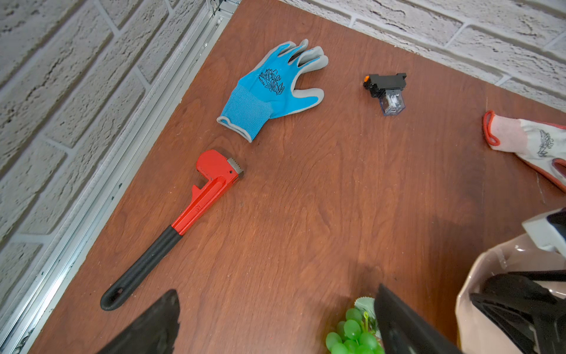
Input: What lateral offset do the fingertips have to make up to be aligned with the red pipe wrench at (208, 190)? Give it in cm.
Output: Left 9.8 cm.
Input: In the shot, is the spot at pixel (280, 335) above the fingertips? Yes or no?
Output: No.
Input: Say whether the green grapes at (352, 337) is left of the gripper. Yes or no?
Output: No.
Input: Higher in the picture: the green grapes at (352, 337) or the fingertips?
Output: The fingertips.
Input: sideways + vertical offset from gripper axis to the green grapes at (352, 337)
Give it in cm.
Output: Right 8.4 cm; down 16.3 cm.
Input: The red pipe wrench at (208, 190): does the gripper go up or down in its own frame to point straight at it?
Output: Down.
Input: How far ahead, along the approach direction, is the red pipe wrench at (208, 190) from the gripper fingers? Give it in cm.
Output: 17.7 cm.
